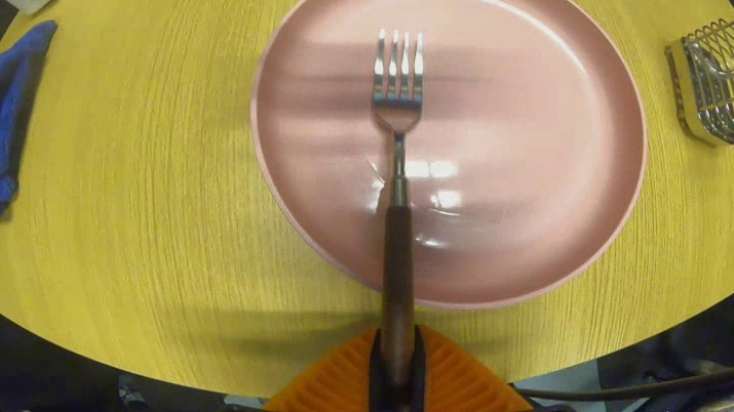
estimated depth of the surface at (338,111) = 0.15 m
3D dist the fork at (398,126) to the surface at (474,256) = 0.08 m
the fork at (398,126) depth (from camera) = 0.15 m
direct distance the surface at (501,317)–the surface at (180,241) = 0.18 m
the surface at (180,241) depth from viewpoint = 0.16 m
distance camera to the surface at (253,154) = 0.16 m
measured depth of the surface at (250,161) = 0.16 m
